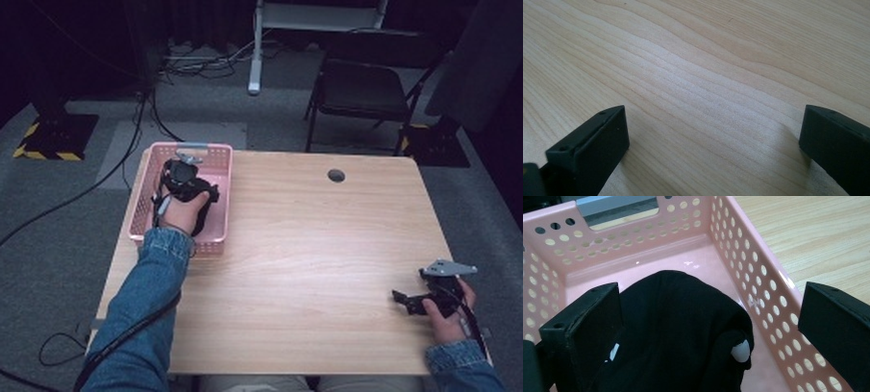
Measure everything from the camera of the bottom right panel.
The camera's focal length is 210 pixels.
Operator: Find the difference in distance from the camera, point column 562, row 264 versus the basket @ column 758, row 272. (Unit: inches)
Robot: Around 2.5 inches, I think.
Operator: Point column 810, row 364 and the crumpled black cloth @ column 678, row 334: which of them is farther from the lens?
Robot: Point column 810, row 364 is deeper.
Operator: Estimate the distance that separates the basket @ column 758, row 272 and the crumpled black cloth @ column 678, row 334. (Unit: inches)
Robot: 3.8 inches or so.
Operator: Give the depth of point column 729, row 232 relative to the camera. (Unit: inches)
Robot: Somewhere near 8.5 inches.
Operator: What's the distance to point column 744, row 348 from the camera position in inches?
Robot: That's 4.5 inches.
Operator: For this image, determine the depth of point column 539, row 202. (Unit: inches)
Robot: 46.1 inches, roughly.
